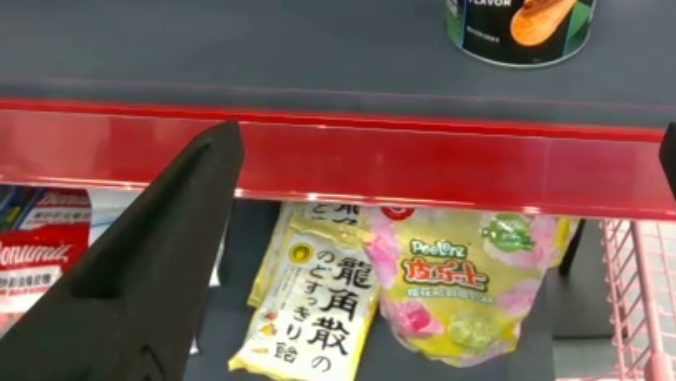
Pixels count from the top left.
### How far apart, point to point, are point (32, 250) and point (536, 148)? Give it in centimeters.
about 63.2 centimeters

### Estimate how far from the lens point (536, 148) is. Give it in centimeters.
about 21.3 centimeters

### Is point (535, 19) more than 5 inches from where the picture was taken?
yes

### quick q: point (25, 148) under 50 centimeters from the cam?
yes

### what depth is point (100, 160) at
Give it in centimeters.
about 25.4 centimeters

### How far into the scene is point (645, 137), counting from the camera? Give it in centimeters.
about 20.4 centimeters

